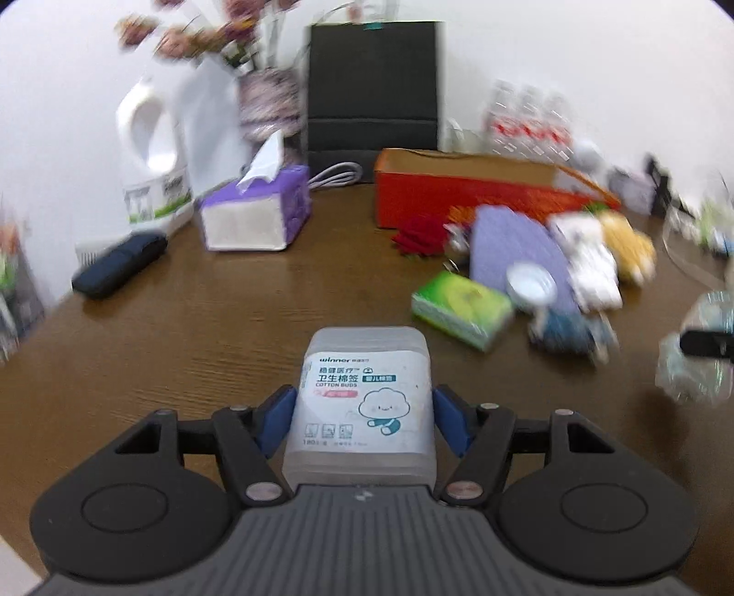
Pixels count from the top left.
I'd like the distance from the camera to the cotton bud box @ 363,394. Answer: I'd say 0.121 m.
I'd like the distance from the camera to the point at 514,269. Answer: I'd say 0.269 m.
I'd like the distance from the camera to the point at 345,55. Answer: I'd say 0.495 m.
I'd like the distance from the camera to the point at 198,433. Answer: I'd say 0.086 m.
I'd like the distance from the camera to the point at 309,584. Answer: I'd say 0.036 m.
